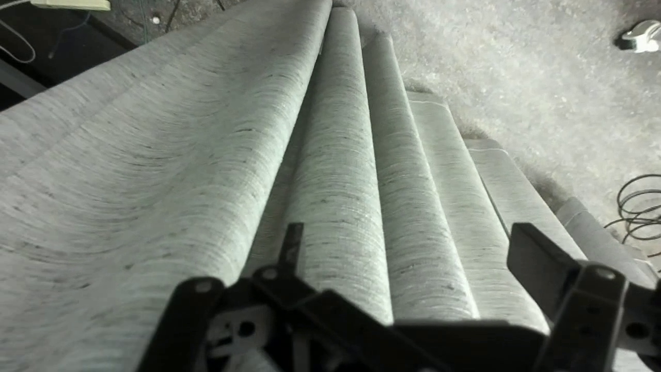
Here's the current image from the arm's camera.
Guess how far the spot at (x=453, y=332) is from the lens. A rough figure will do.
Looks like 4 in.
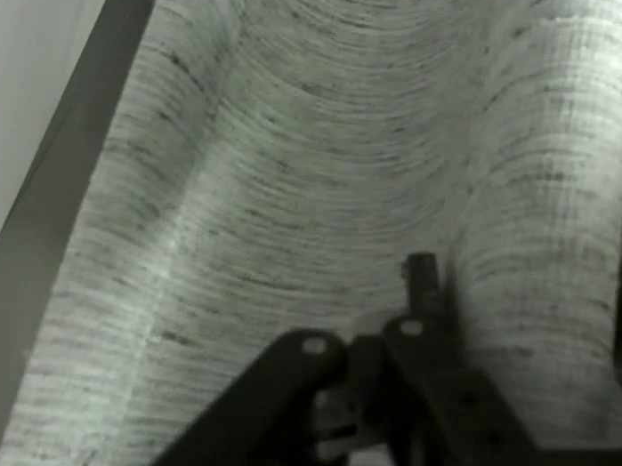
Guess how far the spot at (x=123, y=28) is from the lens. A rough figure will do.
Looks like 46 in.
